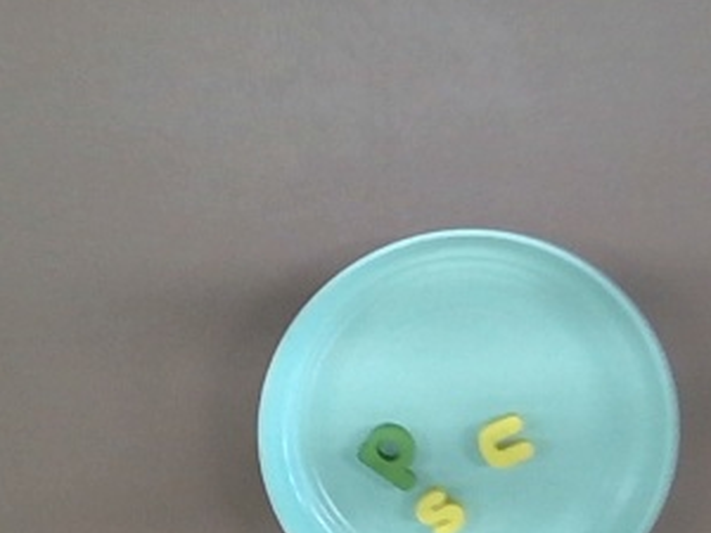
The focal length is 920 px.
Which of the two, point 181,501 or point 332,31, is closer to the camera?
point 332,31

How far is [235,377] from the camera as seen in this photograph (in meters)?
0.463

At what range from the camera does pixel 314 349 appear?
44.5cm

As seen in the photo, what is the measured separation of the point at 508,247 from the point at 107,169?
194 mm

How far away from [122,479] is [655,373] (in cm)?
27.2

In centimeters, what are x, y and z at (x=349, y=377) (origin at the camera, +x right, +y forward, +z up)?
(-0.2, 45.3, -5.5)

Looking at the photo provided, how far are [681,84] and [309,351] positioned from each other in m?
0.218

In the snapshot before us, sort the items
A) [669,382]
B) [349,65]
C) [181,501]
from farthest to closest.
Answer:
[181,501] > [349,65] > [669,382]

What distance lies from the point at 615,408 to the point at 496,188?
4.80 inches

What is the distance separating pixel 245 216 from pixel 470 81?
0.125 metres

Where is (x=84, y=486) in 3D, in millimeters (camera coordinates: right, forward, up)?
(-137, 475, -113)

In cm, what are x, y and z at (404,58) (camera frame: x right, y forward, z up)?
(2.4, 44.0, 9.7)

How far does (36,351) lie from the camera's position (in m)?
0.470

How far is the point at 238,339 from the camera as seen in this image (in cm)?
46.1

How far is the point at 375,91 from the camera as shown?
44.3 centimetres

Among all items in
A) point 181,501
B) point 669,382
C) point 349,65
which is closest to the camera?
point 669,382

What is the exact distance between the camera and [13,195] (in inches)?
18.26

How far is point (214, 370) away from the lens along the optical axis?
46.4 cm

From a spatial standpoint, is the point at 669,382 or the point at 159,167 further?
the point at 159,167

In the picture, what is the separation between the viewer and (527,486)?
45.0cm

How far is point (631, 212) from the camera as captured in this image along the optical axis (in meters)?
0.437

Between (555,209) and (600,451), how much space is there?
0.121 metres
